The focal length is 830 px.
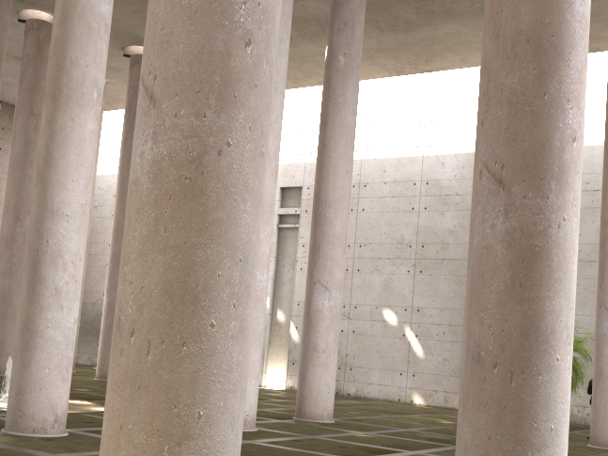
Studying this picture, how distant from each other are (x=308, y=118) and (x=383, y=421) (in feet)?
48.8

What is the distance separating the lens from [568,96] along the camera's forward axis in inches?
242

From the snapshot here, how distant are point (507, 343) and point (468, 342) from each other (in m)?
0.34

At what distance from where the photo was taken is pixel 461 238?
26822mm

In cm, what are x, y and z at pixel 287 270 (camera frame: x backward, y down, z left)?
(-3044, 155, 62)

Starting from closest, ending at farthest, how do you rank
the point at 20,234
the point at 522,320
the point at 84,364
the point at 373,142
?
the point at 522,320, the point at 20,234, the point at 373,142, the point at 84,364

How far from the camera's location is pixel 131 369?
4.47 metres

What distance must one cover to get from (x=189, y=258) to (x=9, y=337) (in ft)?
66.6

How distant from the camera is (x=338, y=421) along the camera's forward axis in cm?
1751

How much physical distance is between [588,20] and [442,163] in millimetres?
21369

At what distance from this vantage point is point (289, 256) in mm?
30478

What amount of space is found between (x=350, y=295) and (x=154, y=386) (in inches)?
960

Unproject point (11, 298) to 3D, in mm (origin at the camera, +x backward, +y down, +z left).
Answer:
(-23199, 1980, 8207)

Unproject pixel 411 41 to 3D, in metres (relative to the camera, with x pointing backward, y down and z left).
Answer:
(-24.29, -5.34, -3.08)

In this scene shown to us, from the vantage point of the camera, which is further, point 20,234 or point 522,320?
point 20,234

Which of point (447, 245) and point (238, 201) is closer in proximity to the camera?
point (238, 201)

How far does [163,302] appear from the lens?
4466 millimetres

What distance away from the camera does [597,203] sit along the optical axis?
24748 millimetres

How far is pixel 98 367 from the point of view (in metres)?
25.2

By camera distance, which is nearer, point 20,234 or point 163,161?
point 163,161

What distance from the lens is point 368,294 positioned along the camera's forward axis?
2825 centimetres

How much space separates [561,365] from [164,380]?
118 inches

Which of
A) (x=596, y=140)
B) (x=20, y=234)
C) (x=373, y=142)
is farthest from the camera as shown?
(x=373, y=142)
